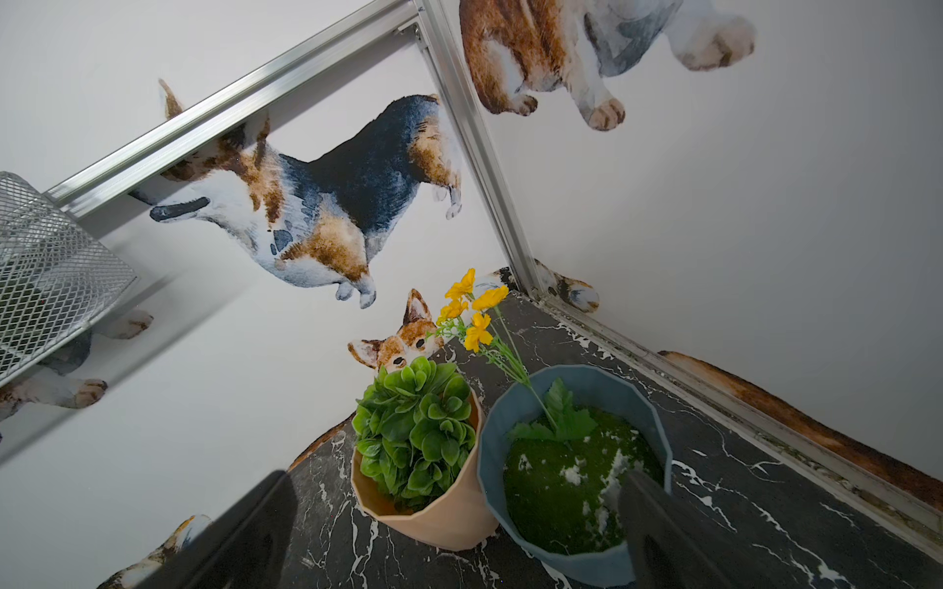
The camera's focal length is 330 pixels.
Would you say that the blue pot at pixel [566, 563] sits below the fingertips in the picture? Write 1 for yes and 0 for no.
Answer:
1.
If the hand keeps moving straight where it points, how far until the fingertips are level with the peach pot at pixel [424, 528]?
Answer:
Roughly 10.0 cm.
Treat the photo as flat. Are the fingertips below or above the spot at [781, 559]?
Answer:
The fingertips appear above the spot at [781, 559] in the photo.
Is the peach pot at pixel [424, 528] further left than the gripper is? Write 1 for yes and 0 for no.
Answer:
1
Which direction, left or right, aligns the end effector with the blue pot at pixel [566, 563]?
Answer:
Confirmed: right.
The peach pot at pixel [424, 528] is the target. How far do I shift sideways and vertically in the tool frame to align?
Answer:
Shift 2.9 cm to the left and 18.9 cm down.
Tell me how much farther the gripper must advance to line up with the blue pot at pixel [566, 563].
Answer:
4.8 cm or so.
